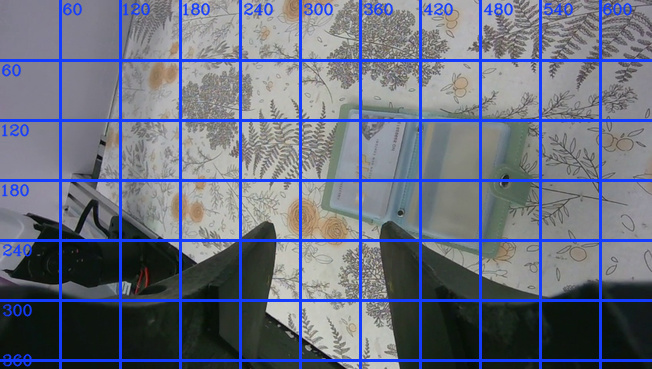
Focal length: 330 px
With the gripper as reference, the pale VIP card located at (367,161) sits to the right.
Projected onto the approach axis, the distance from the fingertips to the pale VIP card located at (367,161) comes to five inches.
